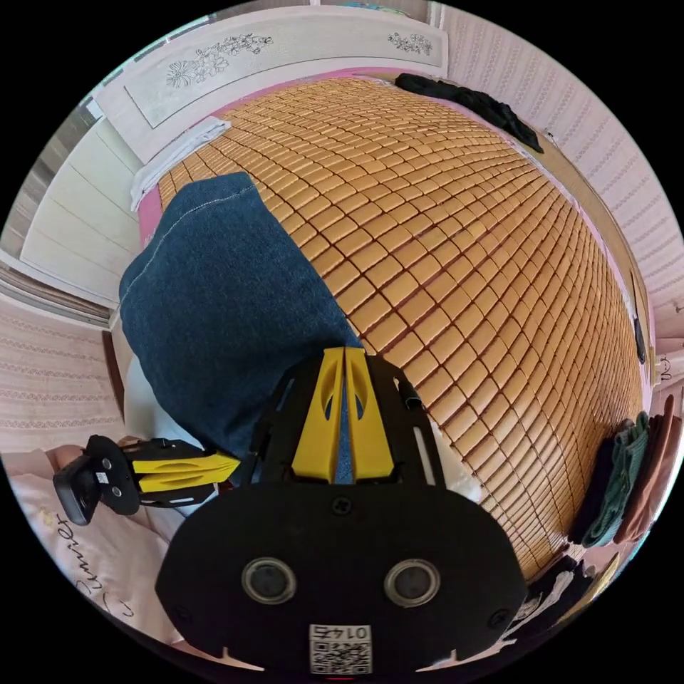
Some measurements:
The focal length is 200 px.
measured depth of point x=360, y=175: 23 centimeters
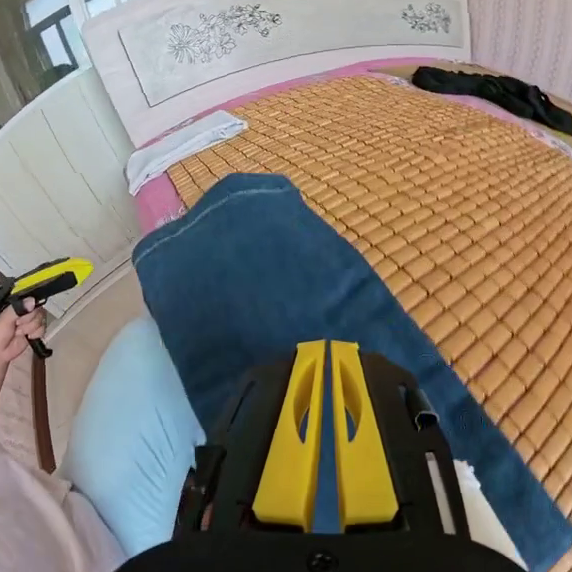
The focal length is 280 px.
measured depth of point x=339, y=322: 29 centimeters
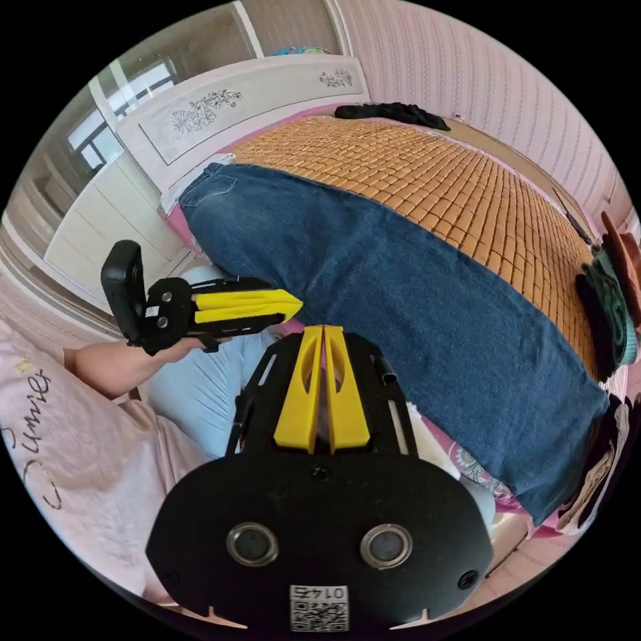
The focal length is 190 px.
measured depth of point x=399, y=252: 24 centimeters
